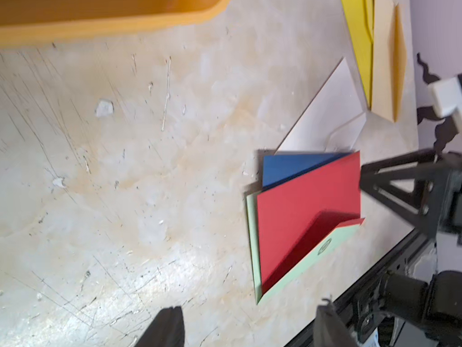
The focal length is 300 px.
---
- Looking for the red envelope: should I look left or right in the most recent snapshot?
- right
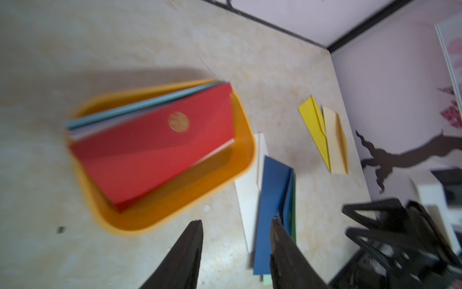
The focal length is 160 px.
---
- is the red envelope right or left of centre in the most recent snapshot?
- left
